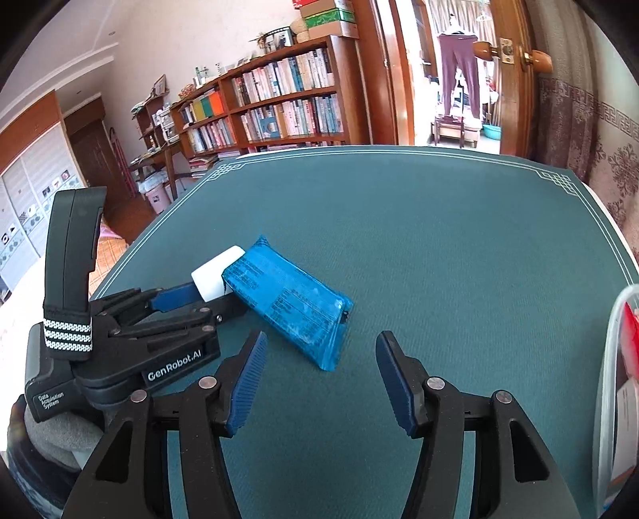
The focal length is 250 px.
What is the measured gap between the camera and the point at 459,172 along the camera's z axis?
0.284 m

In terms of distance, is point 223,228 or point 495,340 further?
point 223,228

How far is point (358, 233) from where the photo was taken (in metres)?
0.236

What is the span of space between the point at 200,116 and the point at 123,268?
1.830m

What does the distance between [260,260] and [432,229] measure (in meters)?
0.162

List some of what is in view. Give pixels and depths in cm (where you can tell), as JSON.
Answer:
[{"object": "clear plastic tub", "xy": [615, 319]}, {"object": "packet", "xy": [287, 303], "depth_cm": 15.6}, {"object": "block", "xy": [215, 275]}]

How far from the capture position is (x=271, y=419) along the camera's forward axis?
0.433ft

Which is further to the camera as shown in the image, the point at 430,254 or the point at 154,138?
the point at 154,138

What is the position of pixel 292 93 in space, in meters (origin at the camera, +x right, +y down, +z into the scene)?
(-0.148, -0.941, 1.053)

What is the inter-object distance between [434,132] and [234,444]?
323.6 centimetres

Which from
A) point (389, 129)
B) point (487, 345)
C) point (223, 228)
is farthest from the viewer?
point (389, 129)

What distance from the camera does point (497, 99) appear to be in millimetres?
2268

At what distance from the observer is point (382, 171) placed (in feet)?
1.046

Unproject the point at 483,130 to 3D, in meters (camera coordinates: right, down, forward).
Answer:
(2.357, -2.025, 2.550)

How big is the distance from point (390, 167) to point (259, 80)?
4.208ft

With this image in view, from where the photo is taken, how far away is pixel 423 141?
235.1 cm

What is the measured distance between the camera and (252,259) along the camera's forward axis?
0.170 metres

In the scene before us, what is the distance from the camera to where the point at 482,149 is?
2.293m
